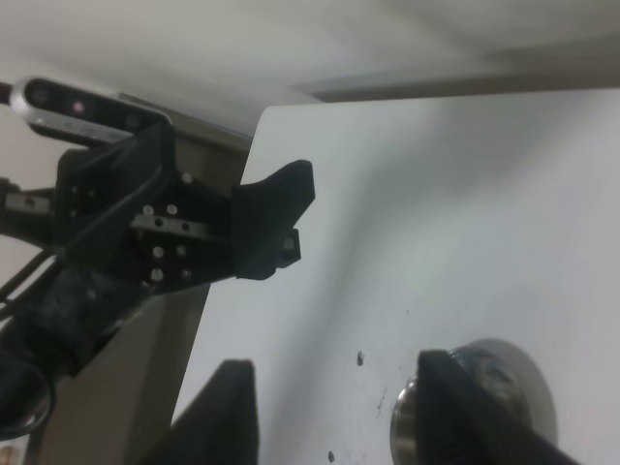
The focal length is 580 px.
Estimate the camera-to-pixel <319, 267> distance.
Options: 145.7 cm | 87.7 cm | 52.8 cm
52.8 cm
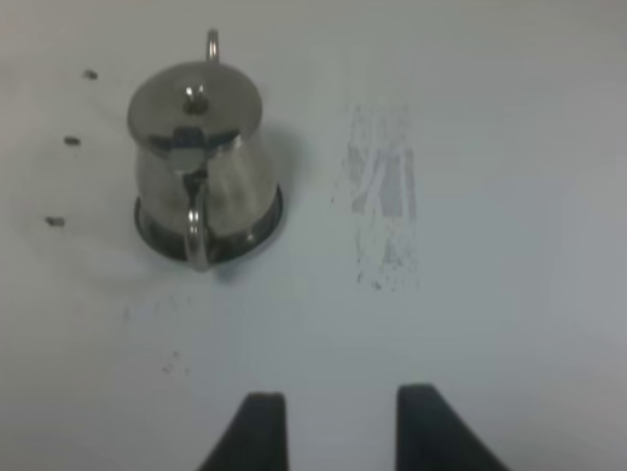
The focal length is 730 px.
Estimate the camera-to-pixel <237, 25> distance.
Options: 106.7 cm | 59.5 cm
59.5 cm
